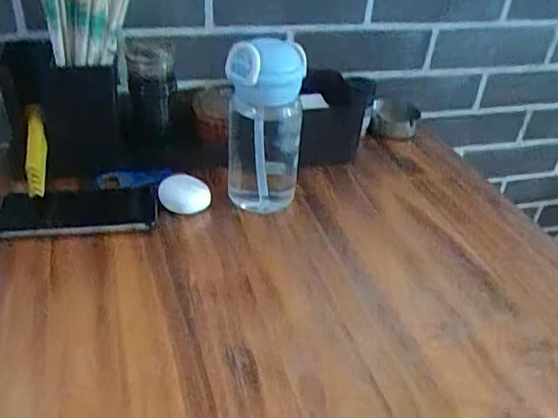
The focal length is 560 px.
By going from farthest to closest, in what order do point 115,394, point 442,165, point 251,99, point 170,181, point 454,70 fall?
point 454,70 > point 442,165 > point 170,181 > point 251,99 > point 115,394

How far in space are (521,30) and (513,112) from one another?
0.546 ft

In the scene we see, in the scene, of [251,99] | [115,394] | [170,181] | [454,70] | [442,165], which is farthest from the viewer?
[454,70]

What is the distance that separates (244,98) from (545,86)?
67.3cm

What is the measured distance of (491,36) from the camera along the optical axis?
88.0cm

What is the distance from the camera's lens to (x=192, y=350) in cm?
47.2

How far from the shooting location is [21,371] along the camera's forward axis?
453 millimetres

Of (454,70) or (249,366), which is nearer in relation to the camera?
(249,366)

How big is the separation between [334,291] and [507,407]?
0.178 m

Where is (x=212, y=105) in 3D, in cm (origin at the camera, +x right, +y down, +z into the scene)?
(-8.5, -13.3, 72.1)

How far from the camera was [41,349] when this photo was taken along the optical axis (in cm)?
47.0

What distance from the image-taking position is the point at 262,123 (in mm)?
572

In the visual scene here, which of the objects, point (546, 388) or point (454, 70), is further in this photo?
point (454, 70)

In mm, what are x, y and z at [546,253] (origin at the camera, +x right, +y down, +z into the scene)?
(291, 49, 611)

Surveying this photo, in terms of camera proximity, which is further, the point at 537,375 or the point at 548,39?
the point at 548,39

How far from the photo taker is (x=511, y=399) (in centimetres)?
45.3

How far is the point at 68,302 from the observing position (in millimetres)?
511

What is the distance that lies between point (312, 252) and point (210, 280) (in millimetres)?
112

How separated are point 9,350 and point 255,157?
0.311 metres

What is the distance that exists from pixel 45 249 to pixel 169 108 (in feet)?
0.776

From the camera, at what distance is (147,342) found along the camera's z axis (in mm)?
478

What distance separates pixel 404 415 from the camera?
0.431 metres

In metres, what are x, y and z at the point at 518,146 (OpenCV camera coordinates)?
(0.447, -0.116, 1.051)
